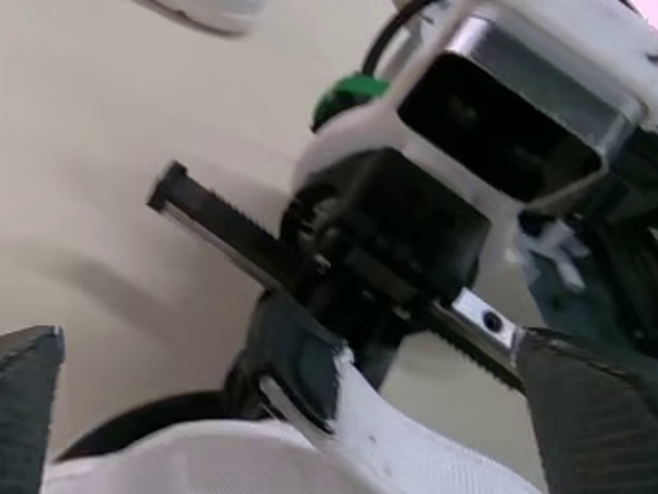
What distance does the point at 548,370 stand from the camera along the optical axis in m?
0.099

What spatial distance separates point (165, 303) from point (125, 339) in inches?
0.86

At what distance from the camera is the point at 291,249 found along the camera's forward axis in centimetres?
21.2

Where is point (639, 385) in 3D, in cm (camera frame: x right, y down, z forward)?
(3.1, 1.4, 8.1)

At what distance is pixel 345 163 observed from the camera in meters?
0.207

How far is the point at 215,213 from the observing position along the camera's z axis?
21.0 centimetres

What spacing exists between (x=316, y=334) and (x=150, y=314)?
0.067 m

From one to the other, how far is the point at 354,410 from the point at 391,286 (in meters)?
0.054

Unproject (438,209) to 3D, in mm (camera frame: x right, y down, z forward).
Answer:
(27, -9, 194)

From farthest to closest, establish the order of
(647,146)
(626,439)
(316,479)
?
(647,146) > (316,479) > (626,439)

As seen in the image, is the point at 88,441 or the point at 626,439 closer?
the point at 626,439

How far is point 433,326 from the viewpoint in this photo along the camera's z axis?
0.196 meters

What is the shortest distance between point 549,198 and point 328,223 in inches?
2.08

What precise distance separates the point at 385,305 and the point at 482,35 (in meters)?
0.069

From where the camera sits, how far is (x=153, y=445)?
0.125 metres

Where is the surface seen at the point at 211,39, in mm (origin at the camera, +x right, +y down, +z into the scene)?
(-57, -101, 368)

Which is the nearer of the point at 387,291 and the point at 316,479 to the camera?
the point at 316,479

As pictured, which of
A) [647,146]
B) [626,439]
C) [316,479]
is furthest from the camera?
[647,146]

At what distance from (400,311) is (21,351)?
0.398 ft

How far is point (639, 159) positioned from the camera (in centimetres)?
18.1

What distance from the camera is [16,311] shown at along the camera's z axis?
7.32 inches

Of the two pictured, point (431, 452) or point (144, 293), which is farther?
point (144, 293)

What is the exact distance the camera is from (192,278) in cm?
23.5
